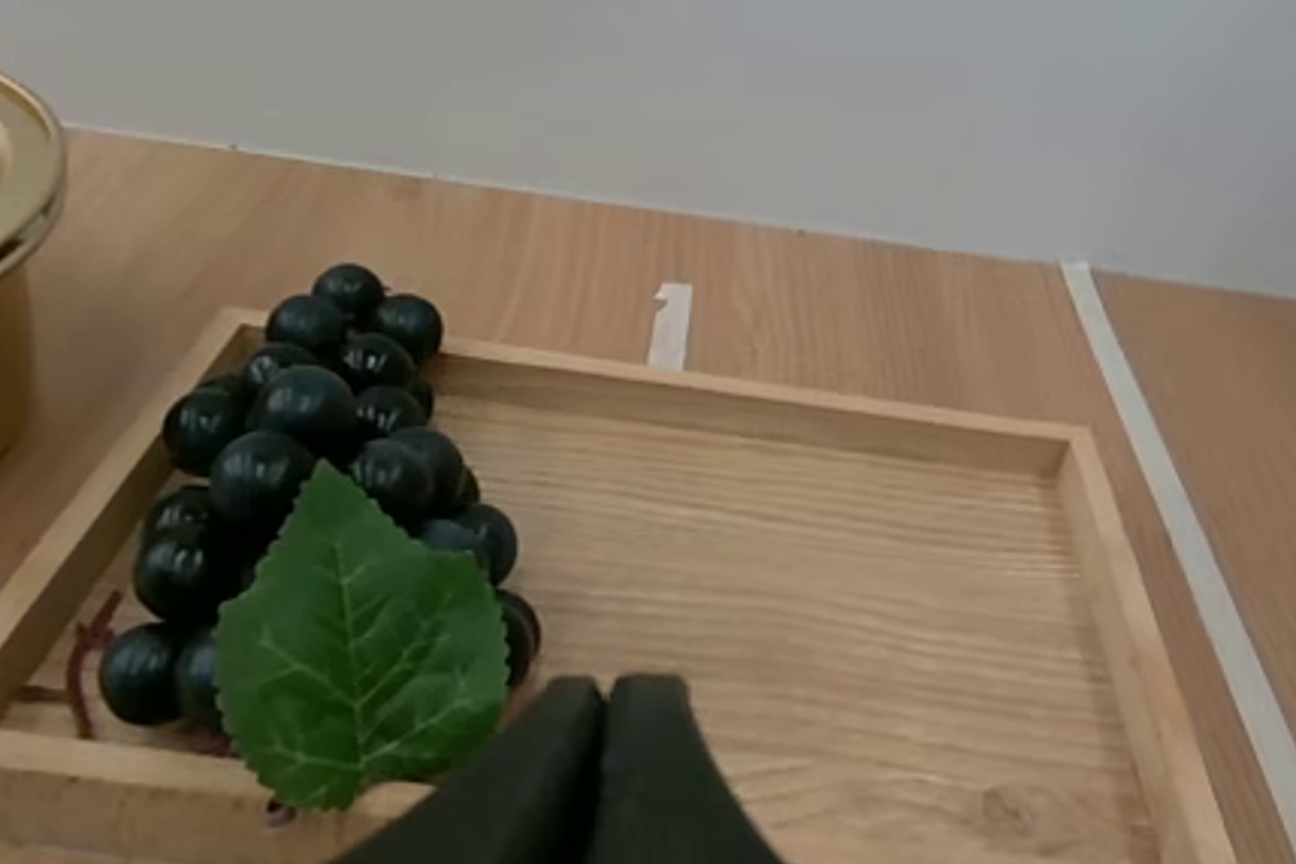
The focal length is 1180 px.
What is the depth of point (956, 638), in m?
0.30
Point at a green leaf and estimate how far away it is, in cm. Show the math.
Position in the image: (364, 635)
Endpoints: (274, 796), (437, 552)
Size in pixels = sqrt((437 - 274)^2 + (796 - 552)^2) = 293 px
Physical size ≈ 5.1 cm
Depth = focal length * physical size / size in pixels = 1180 * 5.1 / 293 = 20.5 cm
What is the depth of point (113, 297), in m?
0.38
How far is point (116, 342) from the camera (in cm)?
36.1
